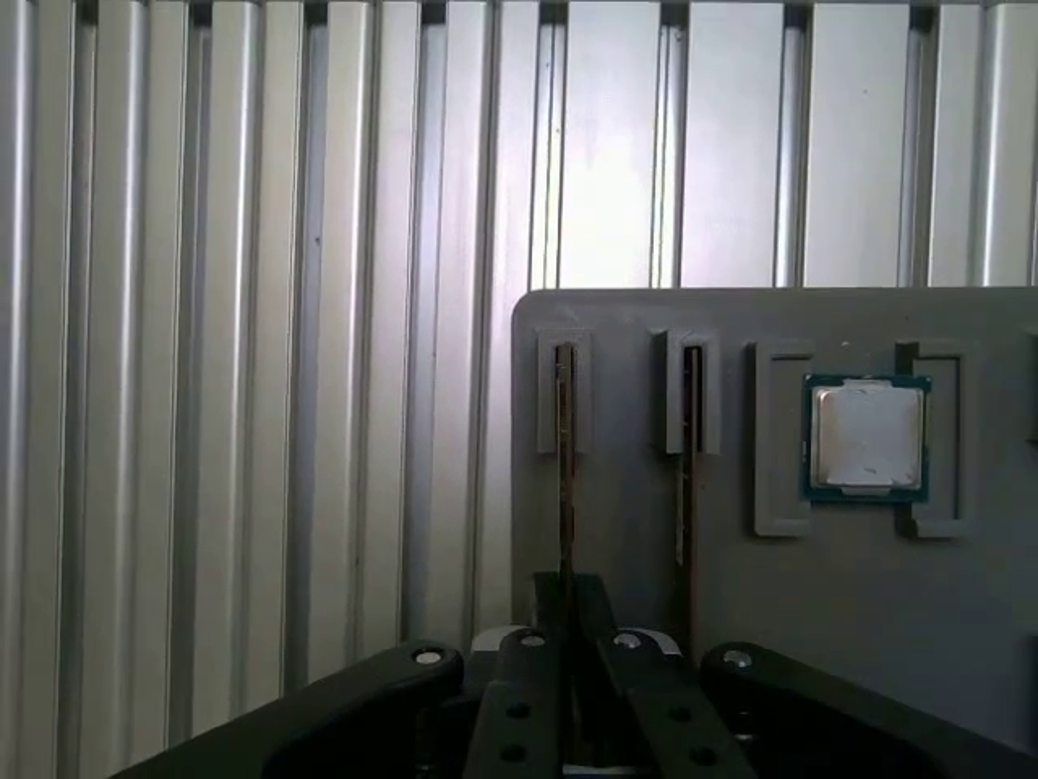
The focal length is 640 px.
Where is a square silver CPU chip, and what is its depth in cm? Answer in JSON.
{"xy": [866, 437], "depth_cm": 18.5}
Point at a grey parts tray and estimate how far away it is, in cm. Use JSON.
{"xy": [910, 599], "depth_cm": 19.7}
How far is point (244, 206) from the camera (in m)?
0.212
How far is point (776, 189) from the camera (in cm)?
20.2
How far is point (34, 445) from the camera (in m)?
0.216
